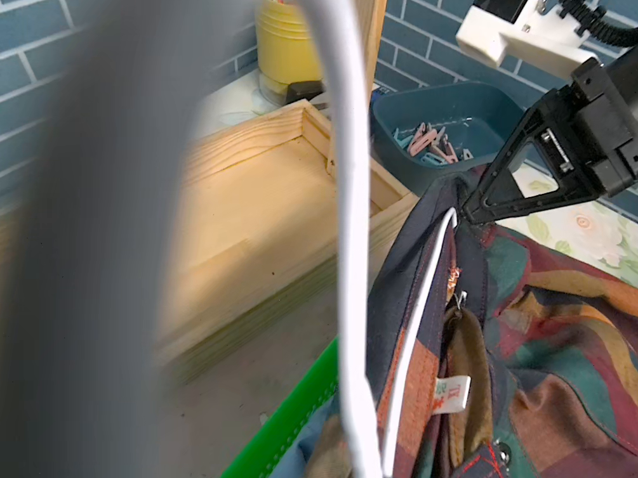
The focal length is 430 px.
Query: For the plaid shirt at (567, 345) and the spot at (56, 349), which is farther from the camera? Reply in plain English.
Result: In this photo, of the plaid shirt at (567, 345) and the spot at (56, 349), the more distant one is the plaid shirt at (567, 345).
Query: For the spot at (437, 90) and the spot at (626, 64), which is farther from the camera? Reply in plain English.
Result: In this photo, of the spot at (437, 90) and the spot at (626, 64), the more distant one is the spot at (437, 90).
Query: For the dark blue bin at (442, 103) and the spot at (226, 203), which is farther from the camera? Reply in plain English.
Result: In this photo, of the dark blue bin at (442, 103) and the spot at (226, 203), the more distant one is the dark blue bin at (442, 103).
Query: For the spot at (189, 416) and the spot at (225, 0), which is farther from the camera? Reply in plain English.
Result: In this photo, of the spot at (189, 416) and the spot at (225, 0), the more distant one is the spot at (189, 416).
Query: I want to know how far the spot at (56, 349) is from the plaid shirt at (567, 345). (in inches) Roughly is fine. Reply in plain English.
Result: The segment joining the spot at (56, 349) and the plaid shirt at (567, 345) has a length of 12 inches.
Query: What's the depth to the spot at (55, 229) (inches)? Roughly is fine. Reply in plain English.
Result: The spot at (55, 229) lies at roughly 3 inches from the camera.
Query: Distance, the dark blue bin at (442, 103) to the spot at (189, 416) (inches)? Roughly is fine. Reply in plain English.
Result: The segment joining the dark blue bin at (442, 103) and the spot at (189, 416) has a length of 22 inches.
